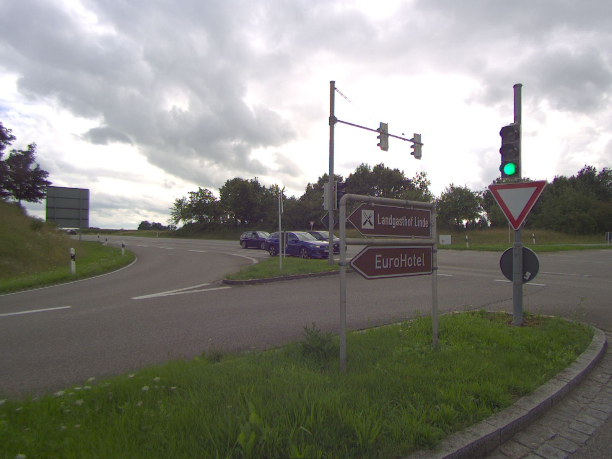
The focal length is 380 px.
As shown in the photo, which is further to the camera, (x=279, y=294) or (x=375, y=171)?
(x=375, y=171)

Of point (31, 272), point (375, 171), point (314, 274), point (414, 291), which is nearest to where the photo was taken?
point (414, 291)

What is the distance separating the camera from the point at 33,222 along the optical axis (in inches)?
932

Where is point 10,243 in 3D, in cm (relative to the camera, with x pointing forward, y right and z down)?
(1772, -1415, 63)

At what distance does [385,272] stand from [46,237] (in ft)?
82.9

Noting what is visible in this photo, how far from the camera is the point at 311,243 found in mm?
20638

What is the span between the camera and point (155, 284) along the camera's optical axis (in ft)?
35.9

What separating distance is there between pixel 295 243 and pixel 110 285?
1157 cm

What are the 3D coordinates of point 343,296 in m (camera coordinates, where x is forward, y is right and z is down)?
(8.83, 0.88, 1.51)

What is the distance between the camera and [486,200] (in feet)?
21.7

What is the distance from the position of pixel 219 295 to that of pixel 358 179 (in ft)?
206

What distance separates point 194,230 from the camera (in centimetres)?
7566

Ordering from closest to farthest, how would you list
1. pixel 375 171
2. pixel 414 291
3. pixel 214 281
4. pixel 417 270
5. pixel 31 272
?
pixel 417 270 → pixel 414 291 → pixel 214 281 → pixel 31 272 → pixel 375 171

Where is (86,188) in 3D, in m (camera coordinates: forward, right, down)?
(38.59, -22.77, -4.07)

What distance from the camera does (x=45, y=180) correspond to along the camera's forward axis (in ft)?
148

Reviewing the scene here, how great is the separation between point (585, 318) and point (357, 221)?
207 inches

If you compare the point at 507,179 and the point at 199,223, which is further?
the point at 199,223

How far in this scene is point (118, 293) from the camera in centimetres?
941

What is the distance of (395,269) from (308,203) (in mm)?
54441

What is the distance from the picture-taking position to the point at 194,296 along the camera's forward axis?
8841mm

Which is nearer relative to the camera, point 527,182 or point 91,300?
point 527,182

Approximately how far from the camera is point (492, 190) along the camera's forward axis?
6.42 meters

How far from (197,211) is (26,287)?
2649 inches
